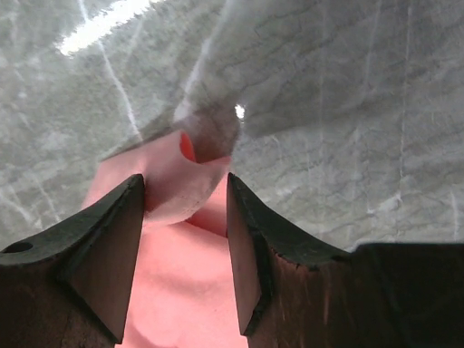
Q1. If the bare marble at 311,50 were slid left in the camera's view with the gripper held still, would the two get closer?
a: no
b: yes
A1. b: yes

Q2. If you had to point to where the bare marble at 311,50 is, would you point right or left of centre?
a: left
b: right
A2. b: right

